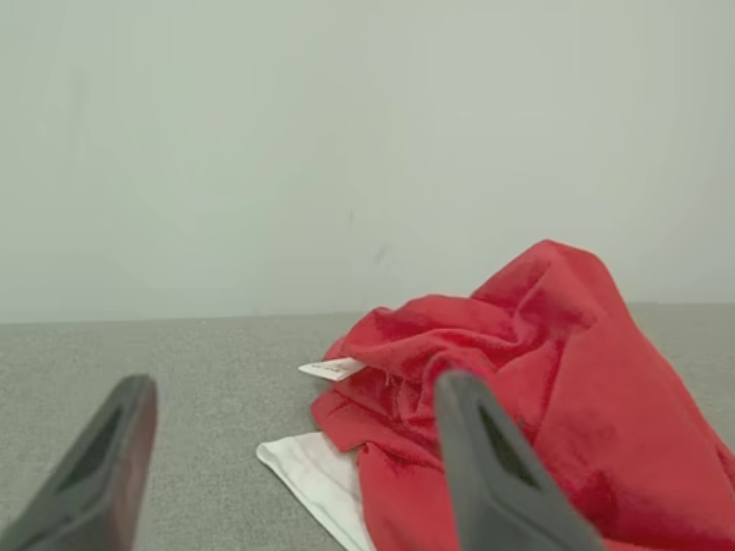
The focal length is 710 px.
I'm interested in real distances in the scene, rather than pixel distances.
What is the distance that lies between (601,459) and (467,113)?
471 millimetres

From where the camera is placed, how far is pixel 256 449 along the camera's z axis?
0.31 metres

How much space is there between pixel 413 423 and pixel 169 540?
0.353 feet

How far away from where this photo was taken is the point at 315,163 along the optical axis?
24.99 inches

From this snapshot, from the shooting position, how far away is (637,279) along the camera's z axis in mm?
773

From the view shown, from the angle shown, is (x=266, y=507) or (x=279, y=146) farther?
(x=279, y=146)

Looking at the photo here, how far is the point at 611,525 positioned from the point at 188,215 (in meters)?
0.47

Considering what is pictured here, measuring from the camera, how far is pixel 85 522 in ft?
0.24

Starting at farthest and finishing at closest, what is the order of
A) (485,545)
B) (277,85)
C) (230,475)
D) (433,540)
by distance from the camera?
(277,85) > (230,475) > (433,540) > (485,545)

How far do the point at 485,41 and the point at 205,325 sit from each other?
36.2cm

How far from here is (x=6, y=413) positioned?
0.33 meters

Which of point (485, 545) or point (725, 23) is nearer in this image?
point (485, 545)

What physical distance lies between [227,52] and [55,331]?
27.2 cm

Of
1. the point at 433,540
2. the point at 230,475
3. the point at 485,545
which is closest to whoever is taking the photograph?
the point at 485,545

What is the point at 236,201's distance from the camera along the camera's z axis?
2.046 feet

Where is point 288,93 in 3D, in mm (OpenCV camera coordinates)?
(-68, -153, 608)

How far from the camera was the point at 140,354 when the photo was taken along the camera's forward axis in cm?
40.8

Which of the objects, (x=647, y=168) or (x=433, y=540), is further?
(x=647, y=168)

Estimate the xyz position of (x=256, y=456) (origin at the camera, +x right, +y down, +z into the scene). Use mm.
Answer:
(-50, 82, 313)

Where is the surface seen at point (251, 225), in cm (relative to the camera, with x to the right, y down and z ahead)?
(-10.4, -4.4, 63.6)

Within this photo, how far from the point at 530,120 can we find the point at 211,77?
0.956ft

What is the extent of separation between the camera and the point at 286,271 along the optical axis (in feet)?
2.17

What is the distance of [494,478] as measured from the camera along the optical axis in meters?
0.09
